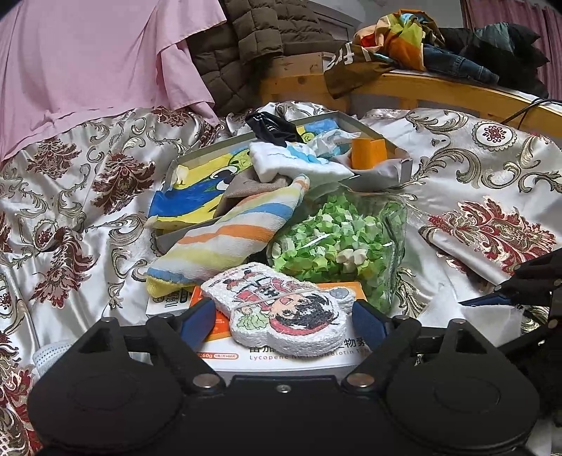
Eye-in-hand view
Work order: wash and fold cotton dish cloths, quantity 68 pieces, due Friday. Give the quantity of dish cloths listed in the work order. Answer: The work order lists 68 pieces.
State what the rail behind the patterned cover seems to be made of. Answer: It seems to be made of wood.
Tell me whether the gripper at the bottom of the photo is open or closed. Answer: Open, with its fingers apart.
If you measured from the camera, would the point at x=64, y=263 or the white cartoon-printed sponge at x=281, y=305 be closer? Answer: The white cartoon-printed sponge at x=281, y=305.
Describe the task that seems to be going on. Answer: The gripper seems to be picking up or placing a white cartoon-printed item at a pile of household things on a patterned cover.
